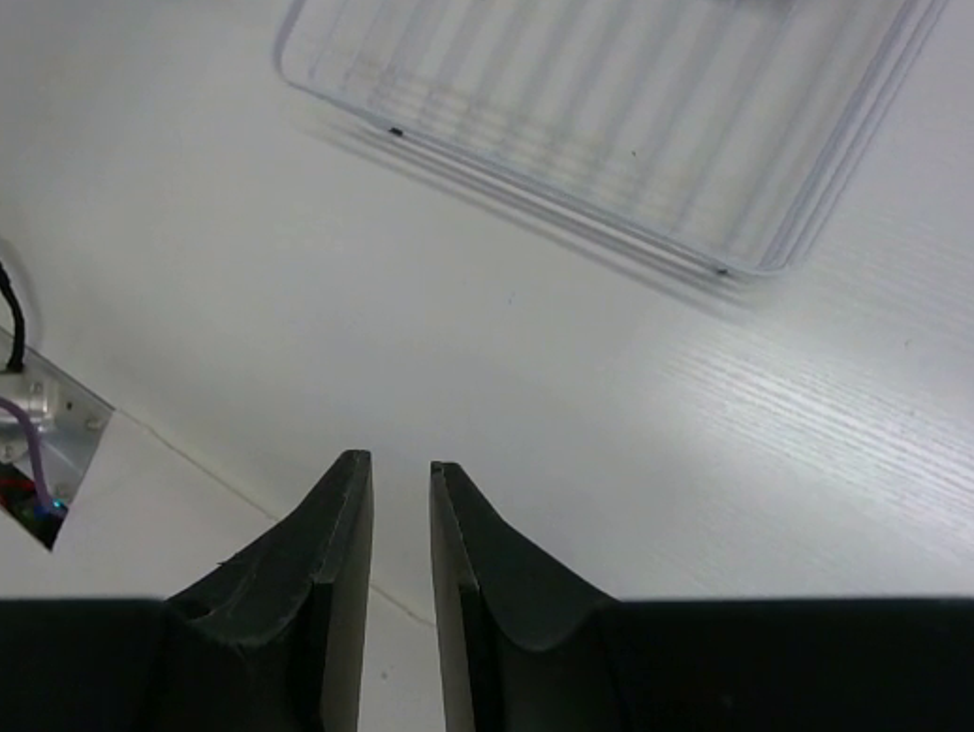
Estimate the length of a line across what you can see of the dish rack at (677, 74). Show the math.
Physical size ~ 37.5 cm
Edge pixels: (303, 88), (895, 88)
Apparent size = 895 - 303 = 592 px
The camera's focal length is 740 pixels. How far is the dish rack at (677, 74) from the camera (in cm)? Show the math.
Distance from the camera = focal length * physical size / apparent size = 740 * 37.5 / 592 = 46.9 cm
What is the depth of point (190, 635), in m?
0.039
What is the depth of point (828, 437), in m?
0.404
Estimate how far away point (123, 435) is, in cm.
57.6
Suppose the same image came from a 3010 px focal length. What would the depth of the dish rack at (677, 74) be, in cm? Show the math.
Distance from the camera = focal length * physical size / apparent size = 3010 * 37.5 / 592 = 190.7 cm
